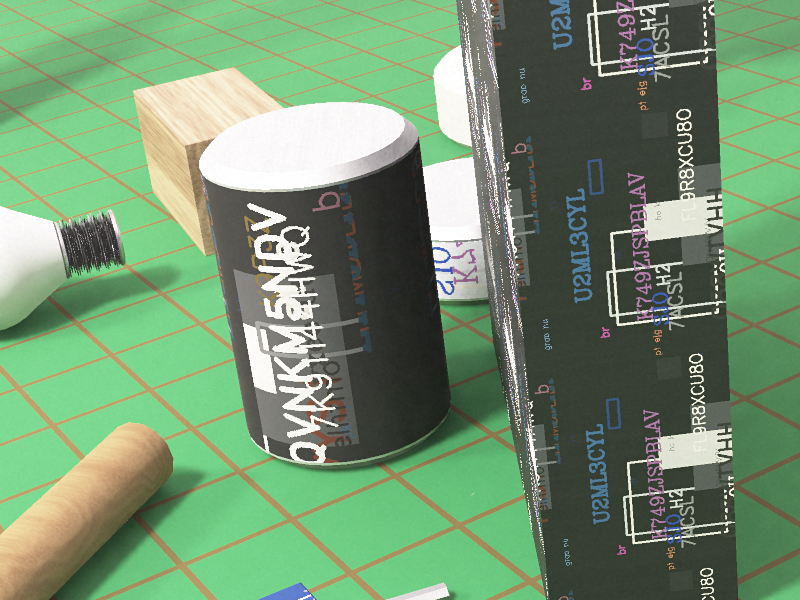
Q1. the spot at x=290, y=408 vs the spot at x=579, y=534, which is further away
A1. spot at x=290, y=408

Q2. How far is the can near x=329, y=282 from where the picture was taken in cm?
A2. 53.6

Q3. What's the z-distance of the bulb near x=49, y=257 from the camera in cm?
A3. 69.3

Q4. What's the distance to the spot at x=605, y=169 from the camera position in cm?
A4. 41.4

